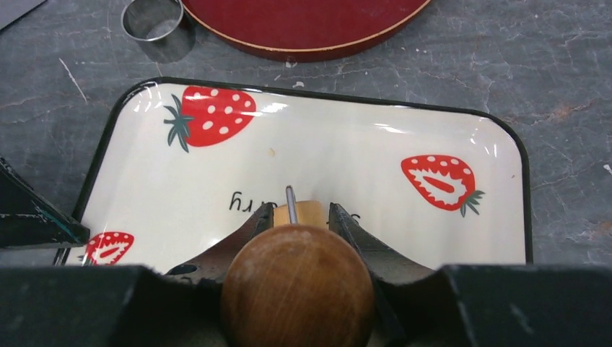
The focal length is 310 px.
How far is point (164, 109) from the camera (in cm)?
28.8
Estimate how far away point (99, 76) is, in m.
0.313
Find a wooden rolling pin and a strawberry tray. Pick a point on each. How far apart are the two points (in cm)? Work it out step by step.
Wooden rolling pin: at (298, 290), depth ≈ 6.8 cm
Strawberry tray: at (209, 144), depth ≈ 27.7 cm
Offset across the image ≈ 9.8 cm
Depth offset = 27.7 − 6.8 = 20.9 cm
Straight-line distance = √(offset across the image² + depth offset²) = √(9.8² + 20.9²) = 23.1 cm
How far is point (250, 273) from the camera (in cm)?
7.0
